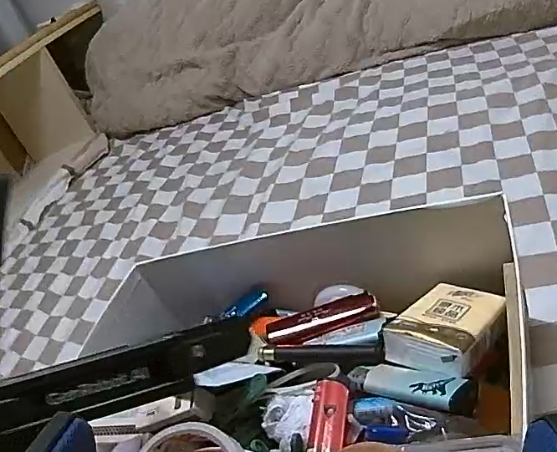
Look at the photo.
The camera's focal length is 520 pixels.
(1) How far from the camera would you say the spot at (68,51) is? I need it in centimeters. Format: JSON
Solution: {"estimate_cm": 115.7}
(2) Camera distance of the spot at (106,44)? I need it in centimeters. Format: JSON
Solution: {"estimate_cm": 107.3}
(3) Of the spot at (276,287) and the spot at (73,27), which has the smaller depth? Format: JSON
Solution: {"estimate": "spot at (276,287)"}
